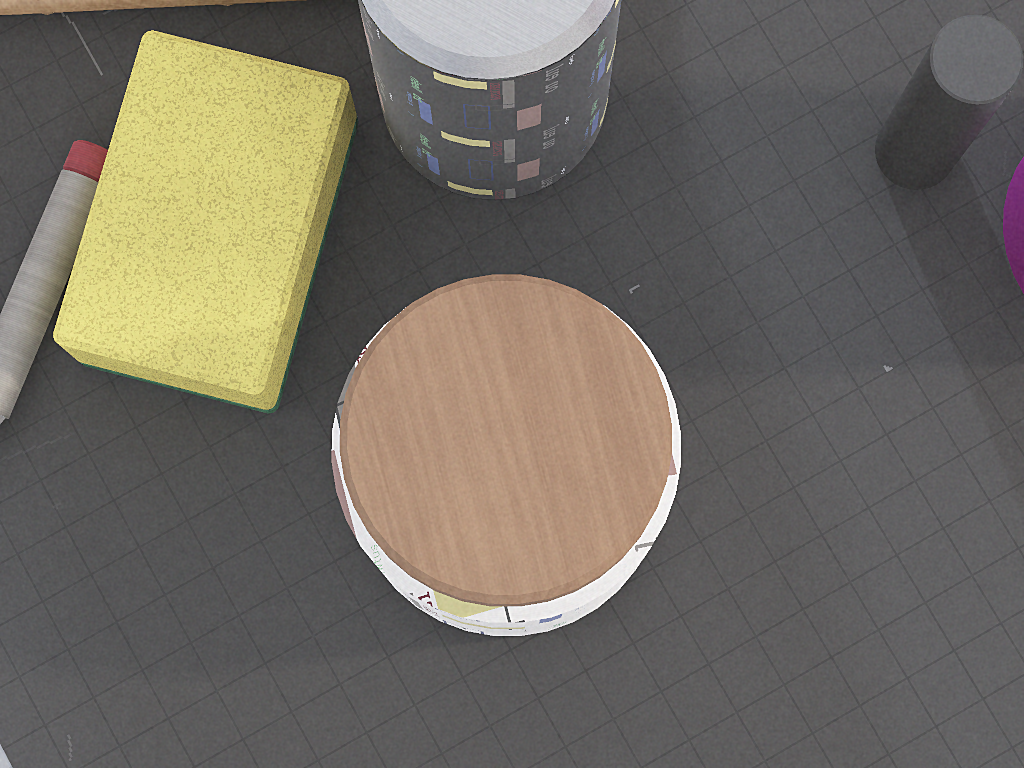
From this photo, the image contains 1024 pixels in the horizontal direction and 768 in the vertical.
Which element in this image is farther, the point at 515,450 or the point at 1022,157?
the point at 1022,157

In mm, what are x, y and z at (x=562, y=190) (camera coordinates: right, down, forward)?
(15, -56, 617)

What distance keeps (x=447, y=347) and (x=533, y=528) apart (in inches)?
1.91

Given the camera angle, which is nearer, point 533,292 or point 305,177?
point 533,292

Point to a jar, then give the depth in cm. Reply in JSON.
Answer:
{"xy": [506, 453], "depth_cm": 51.0}

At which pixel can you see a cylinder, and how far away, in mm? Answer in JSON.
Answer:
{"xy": [948, 100], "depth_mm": 537}

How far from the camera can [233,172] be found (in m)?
0.58

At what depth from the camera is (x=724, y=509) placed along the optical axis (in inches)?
23.69

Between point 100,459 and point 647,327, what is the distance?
0.527 ft

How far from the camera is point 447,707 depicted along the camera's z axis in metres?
0.59

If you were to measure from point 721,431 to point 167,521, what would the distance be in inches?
6.27

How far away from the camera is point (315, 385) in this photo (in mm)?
608

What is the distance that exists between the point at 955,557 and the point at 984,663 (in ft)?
0.10

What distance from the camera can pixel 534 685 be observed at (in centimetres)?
59.4

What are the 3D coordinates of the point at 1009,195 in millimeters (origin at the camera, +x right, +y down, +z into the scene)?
(143, -54, 611)

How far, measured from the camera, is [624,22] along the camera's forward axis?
0.63m

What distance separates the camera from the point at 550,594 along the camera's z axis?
0.51 metres

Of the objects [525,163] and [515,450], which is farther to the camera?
[525,163]

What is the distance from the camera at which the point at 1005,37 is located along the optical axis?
0.54m
